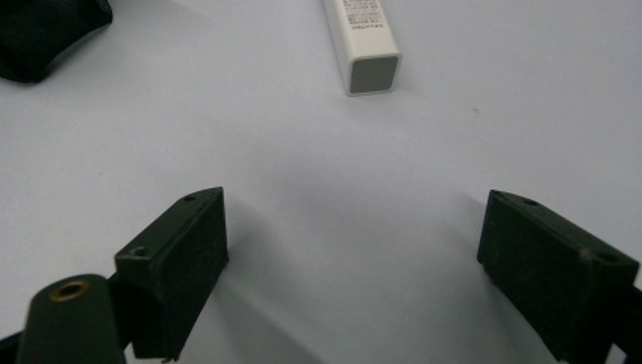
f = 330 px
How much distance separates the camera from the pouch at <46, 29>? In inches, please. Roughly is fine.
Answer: 5
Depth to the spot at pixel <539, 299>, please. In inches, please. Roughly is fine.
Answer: 3
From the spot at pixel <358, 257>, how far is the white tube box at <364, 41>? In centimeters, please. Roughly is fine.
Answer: 8
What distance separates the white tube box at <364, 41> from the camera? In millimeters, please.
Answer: 118
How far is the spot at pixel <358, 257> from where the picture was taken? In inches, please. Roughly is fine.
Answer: 4
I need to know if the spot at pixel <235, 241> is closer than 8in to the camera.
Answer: Yes.
